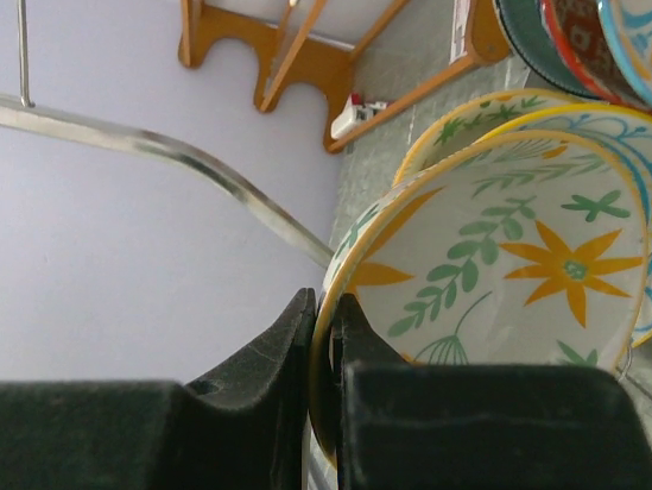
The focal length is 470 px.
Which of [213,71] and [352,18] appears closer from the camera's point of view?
[352,18]

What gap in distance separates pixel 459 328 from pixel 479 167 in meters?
0.060

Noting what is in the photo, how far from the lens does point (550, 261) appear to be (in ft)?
0.512

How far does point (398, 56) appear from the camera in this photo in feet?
2.129

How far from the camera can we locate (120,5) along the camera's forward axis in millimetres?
766

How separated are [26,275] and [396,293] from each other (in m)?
0.776

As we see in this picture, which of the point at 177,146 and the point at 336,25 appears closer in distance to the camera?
the point at 177,146

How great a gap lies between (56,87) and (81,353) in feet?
1.412

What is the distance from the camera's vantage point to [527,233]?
0.153 m

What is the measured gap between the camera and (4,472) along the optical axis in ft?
0.100

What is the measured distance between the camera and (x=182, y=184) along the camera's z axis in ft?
2.650

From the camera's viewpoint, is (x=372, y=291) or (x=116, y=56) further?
(x=116, y=56)

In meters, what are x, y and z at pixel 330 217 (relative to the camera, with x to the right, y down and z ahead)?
(0.010, -0.052, 0.879)

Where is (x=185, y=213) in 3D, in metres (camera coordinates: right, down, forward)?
(-0.240, -0.054, 0.812)

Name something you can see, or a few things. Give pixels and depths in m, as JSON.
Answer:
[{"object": "cream bowl", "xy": [517, 264], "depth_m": 0.159}]

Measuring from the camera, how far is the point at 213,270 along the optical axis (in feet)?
2.722

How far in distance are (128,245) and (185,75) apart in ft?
0.992

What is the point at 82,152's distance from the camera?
766 millimetres
